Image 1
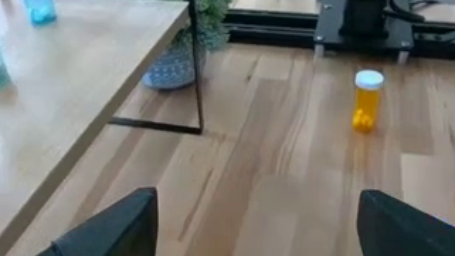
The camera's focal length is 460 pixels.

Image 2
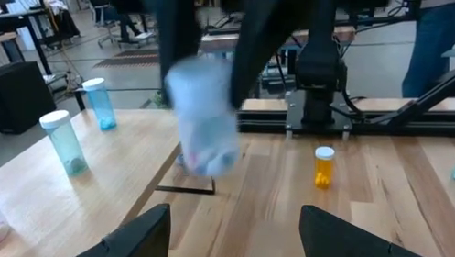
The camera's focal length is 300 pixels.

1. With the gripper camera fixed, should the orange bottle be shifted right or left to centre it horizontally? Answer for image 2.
left
